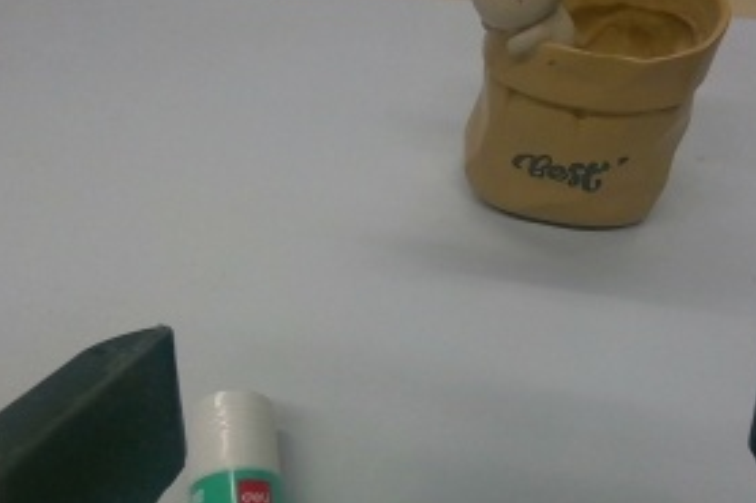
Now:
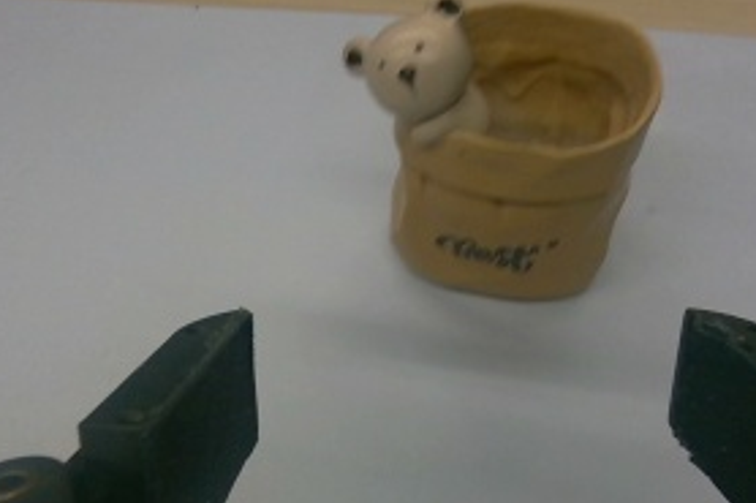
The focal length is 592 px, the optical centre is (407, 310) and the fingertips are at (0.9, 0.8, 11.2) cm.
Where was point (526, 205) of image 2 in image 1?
[604, 116]
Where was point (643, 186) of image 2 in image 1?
[692, 140]
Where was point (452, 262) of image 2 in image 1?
[526, 183]
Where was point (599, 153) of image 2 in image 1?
[676, 62]
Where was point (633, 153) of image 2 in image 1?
[701, 73]
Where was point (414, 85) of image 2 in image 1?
out of view
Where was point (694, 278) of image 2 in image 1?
[743, 217]
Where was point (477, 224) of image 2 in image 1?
[555, 139]
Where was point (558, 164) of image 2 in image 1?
[639, 71]
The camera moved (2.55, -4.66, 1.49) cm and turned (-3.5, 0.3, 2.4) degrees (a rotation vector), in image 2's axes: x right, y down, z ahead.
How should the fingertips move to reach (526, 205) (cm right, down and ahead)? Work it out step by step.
Match in image 1: (604, 116)
Lens distortion: small
Corrected for the turn = (604, 116) rotated by (3.5, -0.3, -2.4) degrees = (596, 67)
Disparity in y = 67 - 205 = -138 px
Pixels from centre = 67 - 310 = -243 px
Depth = (focal length * move down - pixels from centre * move ahead) / disparity = (592 * (-4.66) - (-243) * 1.49) / (-138) = (-2758.72 - (-362.07)) / (-138) = -2396.65 / (-138) = 17.4 cm
Right of the camera = (x - centre x) * depth / focal length = (526 - 407) * 17.4 / 592 = 3.5 cm
Down from the camera = (y - centre y) * depth / focal length = (205 - 310) * 17.4 / 592 = -3.1 cm
Offset = (right, down, depth) - fingertips = (3.5, -3.1, 17.4) - (0.9, 0.8, 11.2) = (2.6, -3.9, 6.2) cm
Between the fingers? no
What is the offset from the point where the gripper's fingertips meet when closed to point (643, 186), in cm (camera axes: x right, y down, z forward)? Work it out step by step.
Match in image 1: (692, 140)
Lens distortion: small
Corrected for the turn = (692, 140) rotated by (3.5, -0.3, -2.4) degrees = (686, 89)
Disparity in y = 89 - 186 = -97 px
Pixels from centre = 89 - 310 = -221 px
Depth = (focal length * move down - pixels from centre * move ahead) / disparity = (592 * (-4.66) - (-221) * 1.49) / (-97) = (-2758.72 - (-329.29)) / (-97) = -2429.43 / (-97) = 25.0 cm
Right of the camera = (x - centre x) * depth / focal length = (643 - 407) * 25.0 / 592 = 10.0 cm
Down from the camera = (y - centre y) * depth / focal length = (186 - 310) * 25.0 / 592 = -5.2 cm
Offset = (right, down, depth) - fingertips = (10.0, -5.2, 25.0) - (0.9, 0.8, 11.2) = (9.1, -6.0, 13.8) cm
Between the fingers? no
